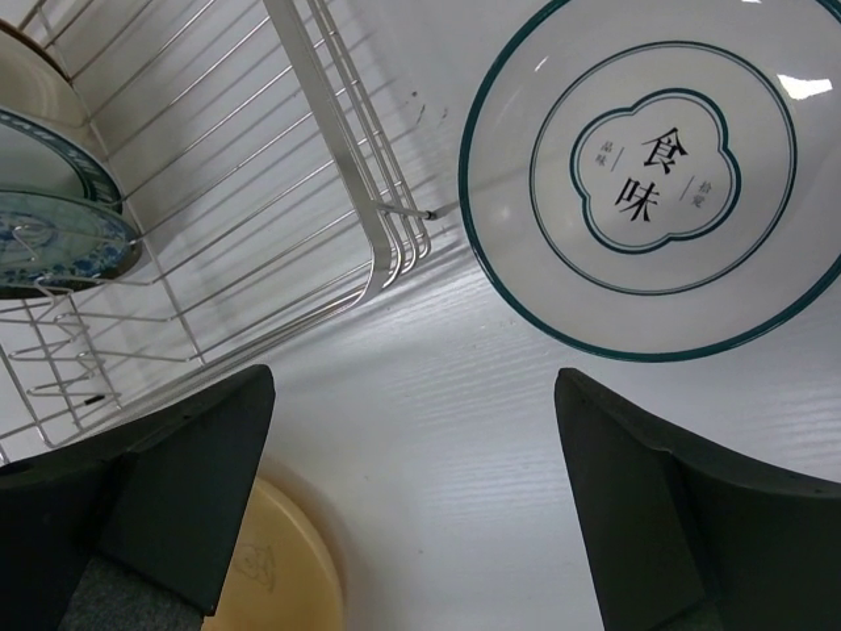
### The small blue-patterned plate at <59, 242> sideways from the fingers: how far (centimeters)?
Left: 24.7 cm.

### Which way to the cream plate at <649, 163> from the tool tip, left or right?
Right.

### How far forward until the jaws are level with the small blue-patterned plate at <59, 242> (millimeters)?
175 mm.

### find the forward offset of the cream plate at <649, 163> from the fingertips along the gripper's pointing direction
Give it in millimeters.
133 mm.

